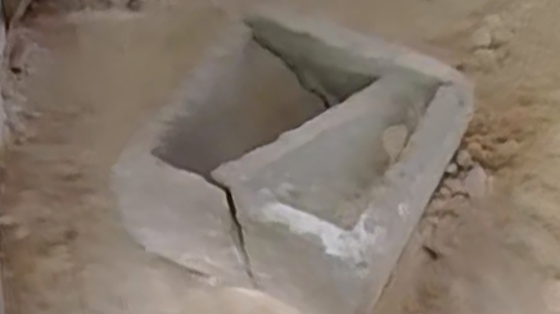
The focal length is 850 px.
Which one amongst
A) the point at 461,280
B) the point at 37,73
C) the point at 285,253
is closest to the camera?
the point at 285,253

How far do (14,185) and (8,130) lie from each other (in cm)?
5.6

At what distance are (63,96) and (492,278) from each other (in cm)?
41.1

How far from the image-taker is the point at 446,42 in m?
0.780

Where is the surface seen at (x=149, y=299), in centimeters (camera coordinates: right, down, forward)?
(-9.7, 10.6, 63.2)

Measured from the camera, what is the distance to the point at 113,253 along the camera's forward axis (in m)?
0.668

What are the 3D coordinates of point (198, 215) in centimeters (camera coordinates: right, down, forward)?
(-5.5, 4.0, 57.6)

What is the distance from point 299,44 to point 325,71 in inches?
1.17

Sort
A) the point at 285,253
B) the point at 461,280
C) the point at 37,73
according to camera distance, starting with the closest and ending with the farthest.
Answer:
the point at 285,253
the point at 461,280
the point at 37,73

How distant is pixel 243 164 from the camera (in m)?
0.591

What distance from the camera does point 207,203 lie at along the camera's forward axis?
1.874 ft

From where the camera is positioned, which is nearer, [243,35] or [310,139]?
[310,139]

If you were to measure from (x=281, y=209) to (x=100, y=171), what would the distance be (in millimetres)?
215

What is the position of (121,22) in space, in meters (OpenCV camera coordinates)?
(-0.153, -0.130, 0.827)

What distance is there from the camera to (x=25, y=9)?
855 millimetres

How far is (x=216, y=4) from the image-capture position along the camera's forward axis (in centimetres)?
84.8

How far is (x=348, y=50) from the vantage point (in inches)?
25.63

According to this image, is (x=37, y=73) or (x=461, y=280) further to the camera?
(x=37, y=73)

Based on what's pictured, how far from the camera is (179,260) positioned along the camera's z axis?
2.140 feet

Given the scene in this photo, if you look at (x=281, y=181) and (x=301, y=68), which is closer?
(x=281, y=181)

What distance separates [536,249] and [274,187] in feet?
0.696

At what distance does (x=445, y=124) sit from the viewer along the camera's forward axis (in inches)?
24.27

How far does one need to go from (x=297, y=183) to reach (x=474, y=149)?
18.3 centimetres
